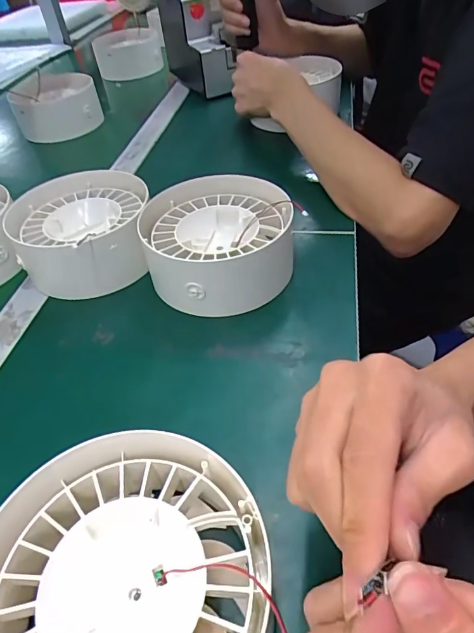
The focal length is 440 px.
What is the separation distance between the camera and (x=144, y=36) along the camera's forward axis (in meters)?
0.954

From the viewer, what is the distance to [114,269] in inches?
16.15

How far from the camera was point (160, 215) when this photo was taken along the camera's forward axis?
1.443ft

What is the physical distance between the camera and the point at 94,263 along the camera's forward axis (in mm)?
397

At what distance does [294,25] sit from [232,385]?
0.574 m

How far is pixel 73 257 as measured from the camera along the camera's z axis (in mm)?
387

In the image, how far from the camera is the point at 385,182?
439mm

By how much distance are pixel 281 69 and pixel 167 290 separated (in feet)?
1.243

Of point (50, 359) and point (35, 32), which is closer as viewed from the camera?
point (50, 359)

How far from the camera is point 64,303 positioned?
1.399 feet

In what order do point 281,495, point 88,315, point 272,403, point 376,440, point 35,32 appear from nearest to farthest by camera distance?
point 376,440, point 281,495, point 272,403, point 88,315, point 35,32

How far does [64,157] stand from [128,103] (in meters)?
0.271

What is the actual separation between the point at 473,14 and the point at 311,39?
32.3cm

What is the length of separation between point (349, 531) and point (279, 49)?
2.367 feet

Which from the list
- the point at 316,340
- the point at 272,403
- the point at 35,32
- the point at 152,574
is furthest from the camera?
the point at 35,32

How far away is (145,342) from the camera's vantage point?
14.68 inches

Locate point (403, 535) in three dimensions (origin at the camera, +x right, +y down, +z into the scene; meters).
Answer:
(0.056, 0.073, 0.145)

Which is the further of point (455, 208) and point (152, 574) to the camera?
point (455, 208)

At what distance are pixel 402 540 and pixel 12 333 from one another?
373mm

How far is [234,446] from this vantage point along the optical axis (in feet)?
0.990

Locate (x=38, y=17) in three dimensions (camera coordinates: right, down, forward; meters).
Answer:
(-0.545, -0.819, 1.196)

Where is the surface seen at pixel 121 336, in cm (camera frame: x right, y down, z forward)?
(-10.0, 1.7, 37.9)

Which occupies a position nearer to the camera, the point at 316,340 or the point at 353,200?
the point at 316,340
